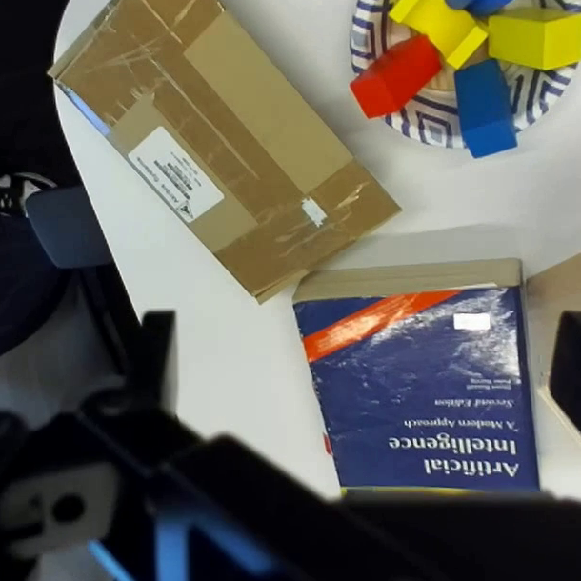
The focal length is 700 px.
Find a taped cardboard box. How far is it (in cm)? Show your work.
Pixel: (226, 123)
Endpoints: (106, 5), (326, 260)
Apparent size = sqrt((326 - 106)**2 + (260 - 5)**2) = 337 px
Physical size ~ 25.6 cm
Distance = focal length * physical size / apparent size = 700 * 25.6 / 337 = 53.2 cm
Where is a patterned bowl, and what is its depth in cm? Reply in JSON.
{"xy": [369, 28], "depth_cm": 48.8}
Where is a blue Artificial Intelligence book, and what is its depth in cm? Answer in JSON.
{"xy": [426, 390], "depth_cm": 62.1}
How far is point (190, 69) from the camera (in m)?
0.513
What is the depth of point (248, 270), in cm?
60.4
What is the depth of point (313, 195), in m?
0.536
